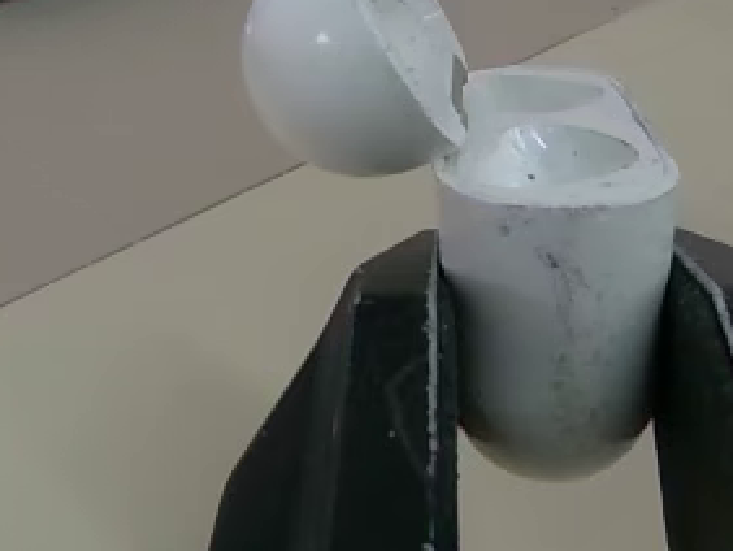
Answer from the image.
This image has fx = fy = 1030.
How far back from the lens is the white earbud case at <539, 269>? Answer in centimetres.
7.8

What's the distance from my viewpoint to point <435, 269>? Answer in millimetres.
84

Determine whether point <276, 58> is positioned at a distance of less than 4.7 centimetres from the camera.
No

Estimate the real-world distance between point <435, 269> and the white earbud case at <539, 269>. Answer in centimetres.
1.0

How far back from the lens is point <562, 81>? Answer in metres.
0.101

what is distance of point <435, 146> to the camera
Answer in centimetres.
8.3

